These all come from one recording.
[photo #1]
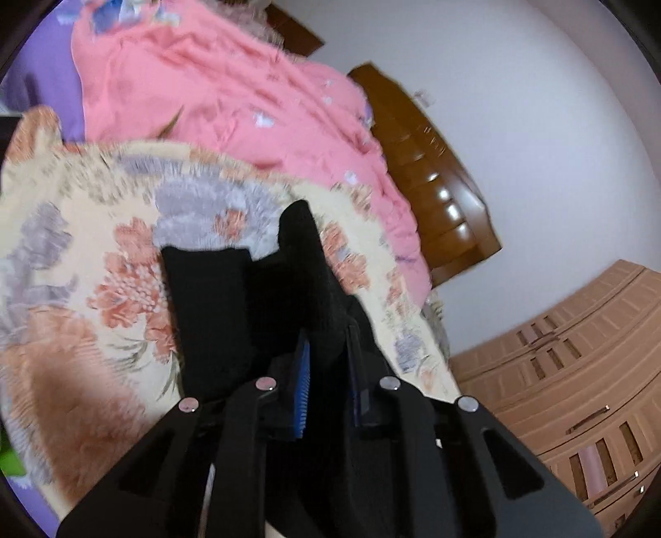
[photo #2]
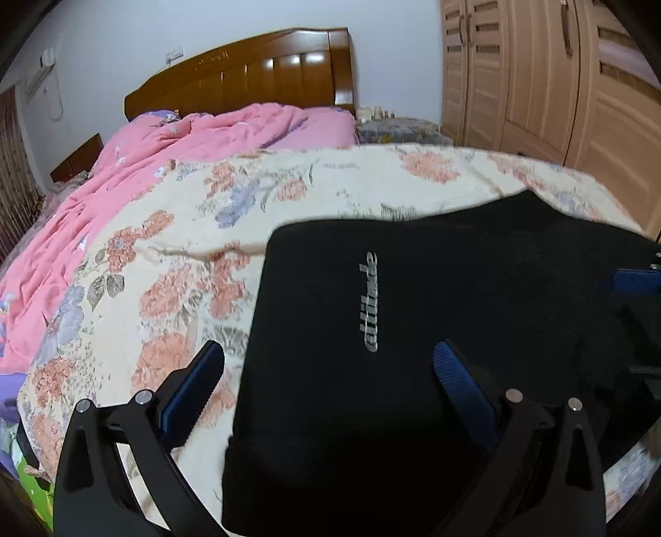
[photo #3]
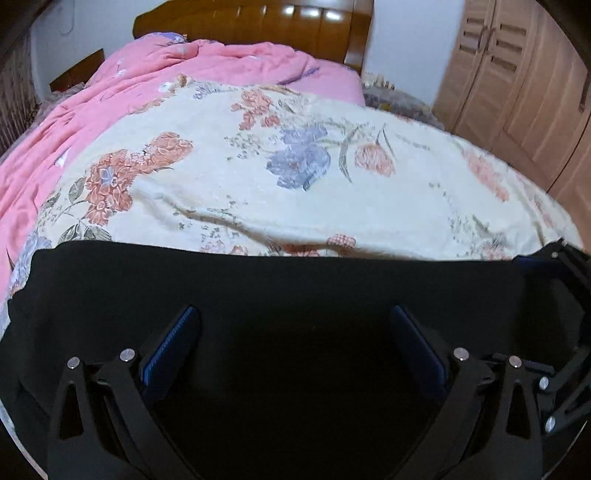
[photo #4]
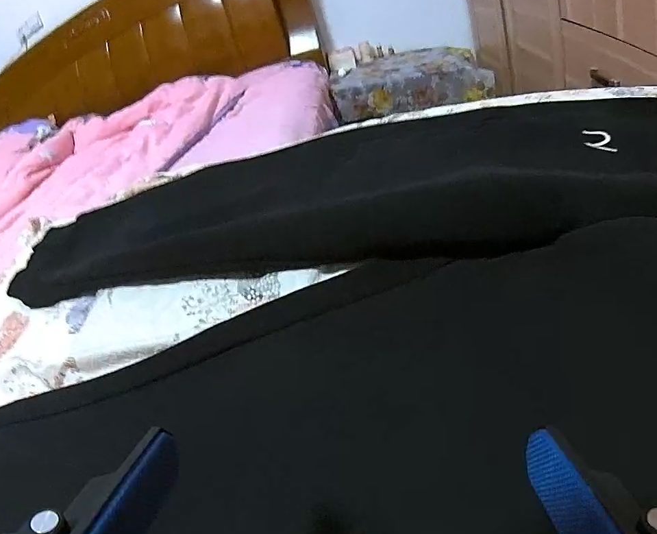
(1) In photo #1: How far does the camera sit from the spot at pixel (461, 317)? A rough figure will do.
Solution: The spot at pixel (461, 317) sits about 72in away.
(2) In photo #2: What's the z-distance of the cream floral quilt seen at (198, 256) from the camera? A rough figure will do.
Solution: 11in, roughly.
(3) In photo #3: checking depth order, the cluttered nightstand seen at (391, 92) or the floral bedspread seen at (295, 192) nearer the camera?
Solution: It's the floral bedspread.
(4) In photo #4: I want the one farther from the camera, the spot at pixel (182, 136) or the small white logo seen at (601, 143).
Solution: It would be the spot at pixel (182, 136).
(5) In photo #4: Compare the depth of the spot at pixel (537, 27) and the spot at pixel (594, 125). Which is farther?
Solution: The spot at pixel (537, 27), it's more distant.
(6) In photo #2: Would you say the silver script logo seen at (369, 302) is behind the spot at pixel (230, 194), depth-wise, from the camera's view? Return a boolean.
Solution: false
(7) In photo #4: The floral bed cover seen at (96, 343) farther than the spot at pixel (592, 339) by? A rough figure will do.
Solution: It's 5in farther away.
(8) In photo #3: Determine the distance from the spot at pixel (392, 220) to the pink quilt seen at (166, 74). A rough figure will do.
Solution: Roughly 36in.
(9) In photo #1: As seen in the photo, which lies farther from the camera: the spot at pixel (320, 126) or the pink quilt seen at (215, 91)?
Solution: The more distant is the spot at pixel (320, 126).
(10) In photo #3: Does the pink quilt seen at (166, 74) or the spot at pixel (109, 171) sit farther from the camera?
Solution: The pink quilt seen at (166, 74) is further.
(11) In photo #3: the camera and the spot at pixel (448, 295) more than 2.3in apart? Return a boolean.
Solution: true
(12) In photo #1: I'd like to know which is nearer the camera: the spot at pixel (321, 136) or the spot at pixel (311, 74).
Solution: The spot at pixel (321, 136) is closest.
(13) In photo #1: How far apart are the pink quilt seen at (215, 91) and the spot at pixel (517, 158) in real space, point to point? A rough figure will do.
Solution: They're about 80in apart.
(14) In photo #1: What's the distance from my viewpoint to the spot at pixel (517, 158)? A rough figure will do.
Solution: 55in.
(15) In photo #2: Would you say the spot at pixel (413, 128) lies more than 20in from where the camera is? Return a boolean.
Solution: true
